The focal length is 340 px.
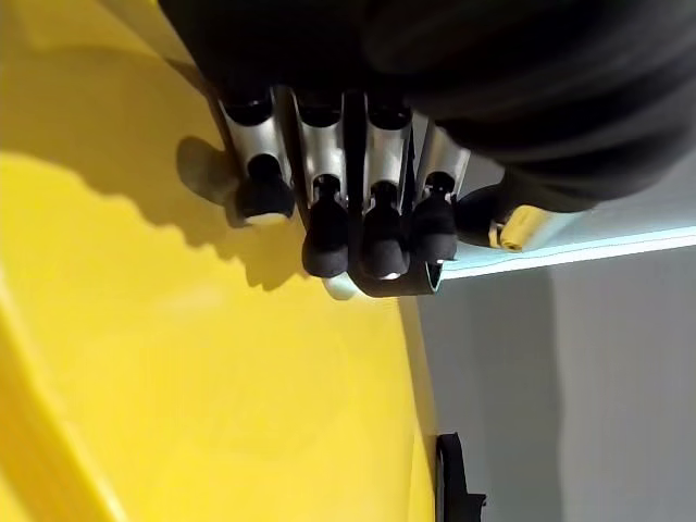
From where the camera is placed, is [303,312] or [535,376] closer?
[303,312]

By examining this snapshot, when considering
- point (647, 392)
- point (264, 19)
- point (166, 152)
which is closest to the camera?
point (264, 19)

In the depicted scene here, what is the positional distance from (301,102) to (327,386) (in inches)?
4.51

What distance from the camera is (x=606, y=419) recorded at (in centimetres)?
75.8

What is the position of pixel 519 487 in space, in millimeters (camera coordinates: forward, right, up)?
(837, 399, -514)

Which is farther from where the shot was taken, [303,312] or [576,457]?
[576,457]

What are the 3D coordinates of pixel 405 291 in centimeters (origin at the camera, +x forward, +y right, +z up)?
(15.0, 2.1, -0.6)

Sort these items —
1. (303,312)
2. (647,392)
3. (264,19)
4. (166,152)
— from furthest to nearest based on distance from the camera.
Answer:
(647,392), (303,312), (166,152), (264,19)

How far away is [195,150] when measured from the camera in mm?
96

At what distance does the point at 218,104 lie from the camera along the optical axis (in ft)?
0.343

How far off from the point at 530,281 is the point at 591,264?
0.382ft

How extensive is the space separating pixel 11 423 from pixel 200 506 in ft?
0.162

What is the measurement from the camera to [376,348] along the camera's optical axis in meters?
0.230

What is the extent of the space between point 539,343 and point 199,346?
814 millimetres

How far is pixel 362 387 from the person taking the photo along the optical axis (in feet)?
0.638

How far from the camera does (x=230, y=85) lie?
80 millimetres

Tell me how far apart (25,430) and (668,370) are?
0.974 m

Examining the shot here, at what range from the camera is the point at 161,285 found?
8.1cm

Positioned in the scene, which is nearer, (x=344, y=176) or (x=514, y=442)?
(x=344, y=176)

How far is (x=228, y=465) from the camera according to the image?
95 millimetres

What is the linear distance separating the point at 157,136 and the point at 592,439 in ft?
3.247

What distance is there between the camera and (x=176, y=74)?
92 millimetres

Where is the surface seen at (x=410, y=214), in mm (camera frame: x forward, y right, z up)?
(119, 19, 22)
